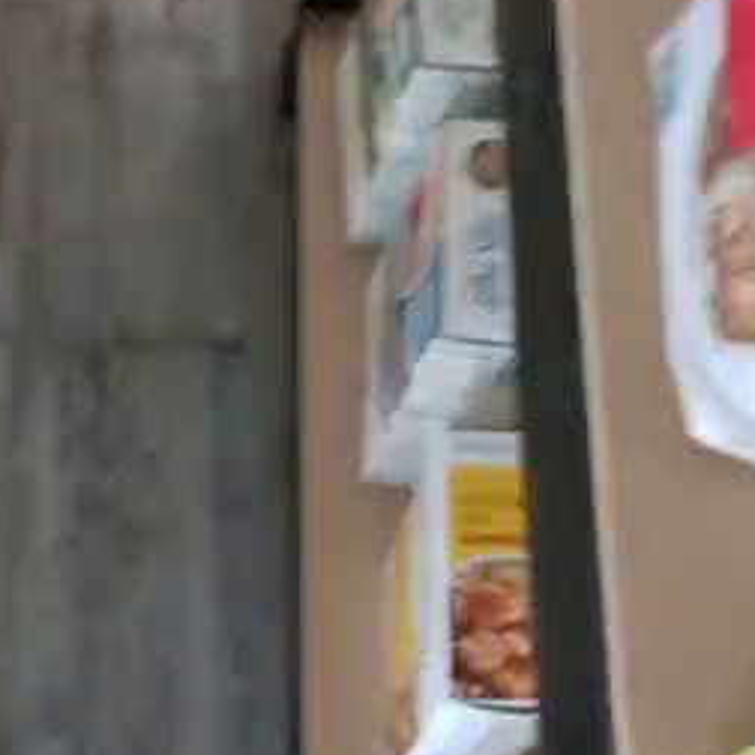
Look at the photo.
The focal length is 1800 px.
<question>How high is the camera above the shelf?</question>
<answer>33.4 cm</answer>
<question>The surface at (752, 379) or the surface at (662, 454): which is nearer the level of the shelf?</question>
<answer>the surface at (662, 454)</answer>
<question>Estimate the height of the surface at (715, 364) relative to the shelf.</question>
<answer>2.2 cm</answer>
